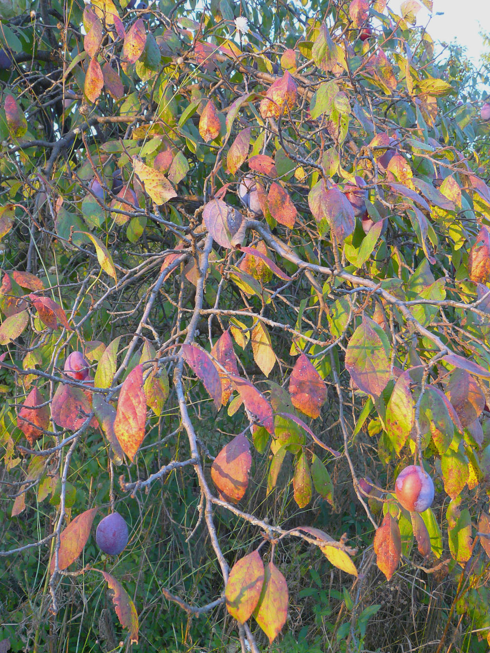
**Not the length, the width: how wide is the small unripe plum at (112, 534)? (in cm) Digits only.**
2.8

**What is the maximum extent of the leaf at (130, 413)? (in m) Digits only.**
0.066

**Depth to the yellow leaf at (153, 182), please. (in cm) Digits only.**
68.9

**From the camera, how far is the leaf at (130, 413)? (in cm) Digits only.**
53.3

